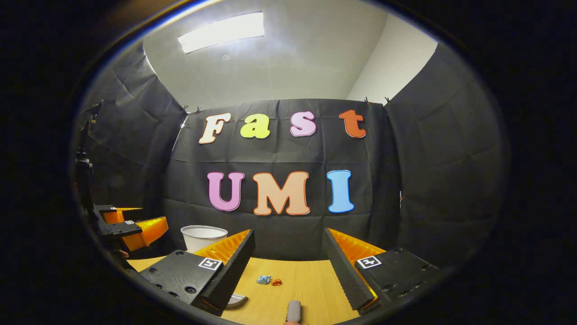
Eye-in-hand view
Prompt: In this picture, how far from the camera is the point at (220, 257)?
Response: 7.9 cm

